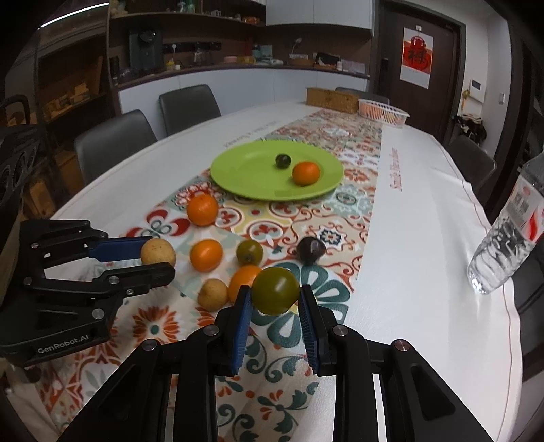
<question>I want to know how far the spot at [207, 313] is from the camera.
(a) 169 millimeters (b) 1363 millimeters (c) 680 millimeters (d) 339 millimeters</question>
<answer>a</answer>
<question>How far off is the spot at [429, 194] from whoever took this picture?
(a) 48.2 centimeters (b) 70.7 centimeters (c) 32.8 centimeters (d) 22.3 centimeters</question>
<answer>c</answer>
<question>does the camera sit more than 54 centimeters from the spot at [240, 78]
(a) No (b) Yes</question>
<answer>b</answer>
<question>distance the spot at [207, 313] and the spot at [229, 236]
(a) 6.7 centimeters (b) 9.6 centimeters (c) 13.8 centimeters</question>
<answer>b</answer>
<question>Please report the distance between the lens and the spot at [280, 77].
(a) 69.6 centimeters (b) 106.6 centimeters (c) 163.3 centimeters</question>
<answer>c</answer>
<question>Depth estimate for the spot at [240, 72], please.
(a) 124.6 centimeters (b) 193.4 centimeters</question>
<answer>a</answer>
